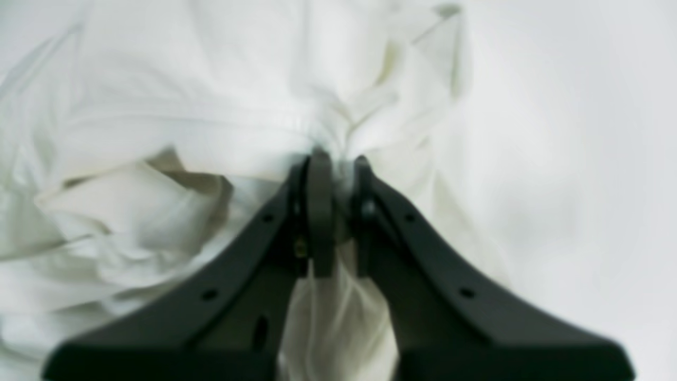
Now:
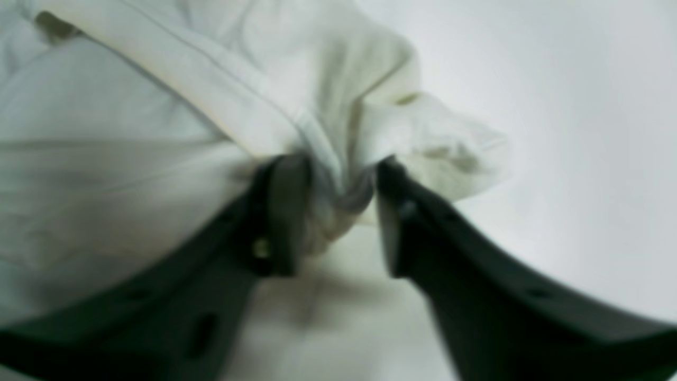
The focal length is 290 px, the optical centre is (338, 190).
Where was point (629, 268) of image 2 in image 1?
out of view
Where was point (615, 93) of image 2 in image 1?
out of view
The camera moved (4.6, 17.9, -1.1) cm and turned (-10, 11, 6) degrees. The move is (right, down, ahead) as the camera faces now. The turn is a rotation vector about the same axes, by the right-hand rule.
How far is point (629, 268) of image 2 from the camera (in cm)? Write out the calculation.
Same point in image 1: out of view, so can't triangulate
Depth by eye ≈ 17.4 cm
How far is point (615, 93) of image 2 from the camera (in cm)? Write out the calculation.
Same point in image 1: out of view, so can't triangulate
Depth by eye ≈ 17.8 cm
